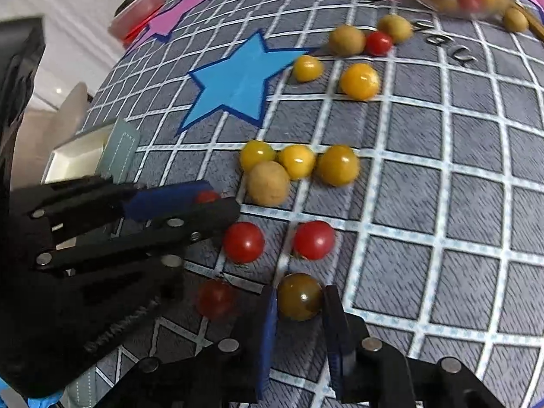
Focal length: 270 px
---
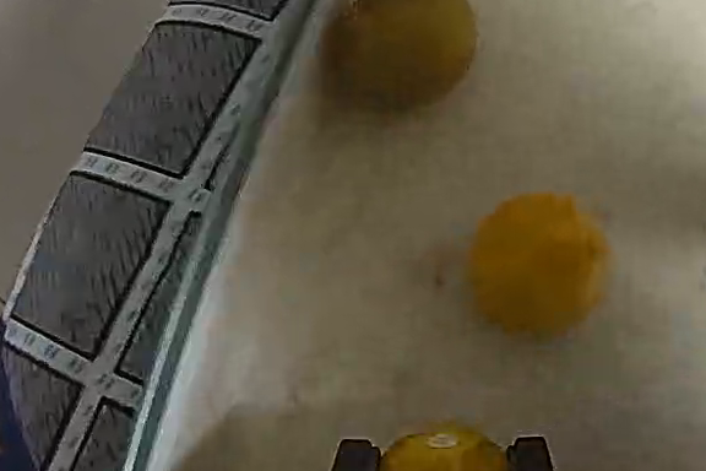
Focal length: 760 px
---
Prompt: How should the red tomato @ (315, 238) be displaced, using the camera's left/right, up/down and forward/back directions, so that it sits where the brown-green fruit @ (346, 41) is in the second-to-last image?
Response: 26 mm to the right / 135 mm up / 25 mm forward

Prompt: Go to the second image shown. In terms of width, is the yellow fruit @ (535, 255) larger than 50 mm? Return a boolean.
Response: false

